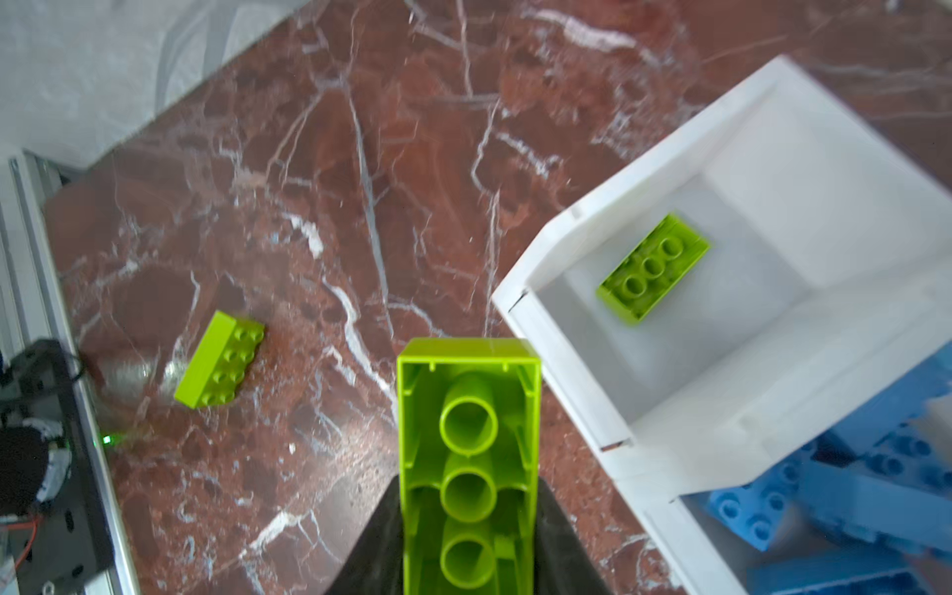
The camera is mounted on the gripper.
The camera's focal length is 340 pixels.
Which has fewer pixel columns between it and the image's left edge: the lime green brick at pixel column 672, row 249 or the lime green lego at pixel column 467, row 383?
The lime green lego
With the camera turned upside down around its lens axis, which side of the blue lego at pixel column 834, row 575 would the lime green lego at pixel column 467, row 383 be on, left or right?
Right
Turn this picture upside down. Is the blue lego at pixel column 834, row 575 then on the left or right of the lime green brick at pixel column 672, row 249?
Left
